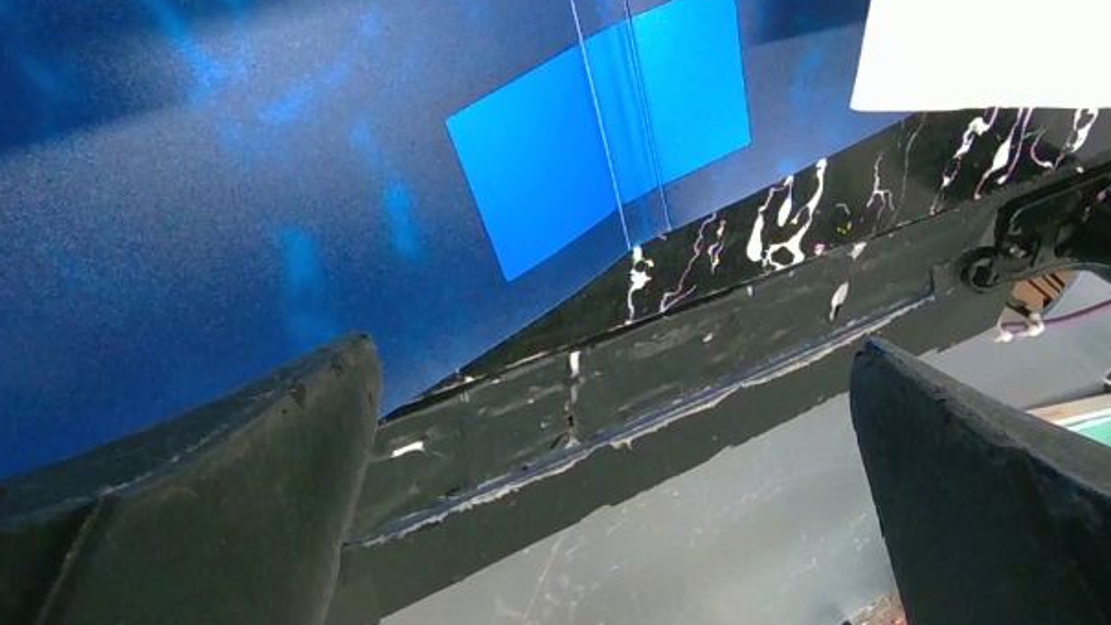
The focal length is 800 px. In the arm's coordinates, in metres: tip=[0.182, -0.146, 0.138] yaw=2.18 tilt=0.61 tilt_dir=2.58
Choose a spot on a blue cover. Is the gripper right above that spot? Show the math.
Blue cover: pixel (300, 92)
Spot straight below the gripper: (390, 93)
Offset right in the picture ≈ -0.024 m
Offset up in the picture ≈ 0.006 m
Picture right, in the arm's axes = (cos(yaw), sin(yaw)) = (cos(2.18), sin(2.18)) = (-0.572, 0.820)
Picture up, in the arm's axes = (-sin(yaw), cos(yaw)) = (-0.820, -0.572)
Move = offset right × picture right + offset up × picture up = -0.024 × (-0.572, 0.820) + 0.006 × (-0.820, -0.572) = (0.009, -0.023) m
Goal = tip + move = (0.182, -0.146) + (0.009, -0.023) = (0.191, -0.169) m
Distance to move = √(0.009² + (-0.023)²) = 0.025 m
Lined up (within 0.02 m)? 0.025 ≥ 0.02, so no
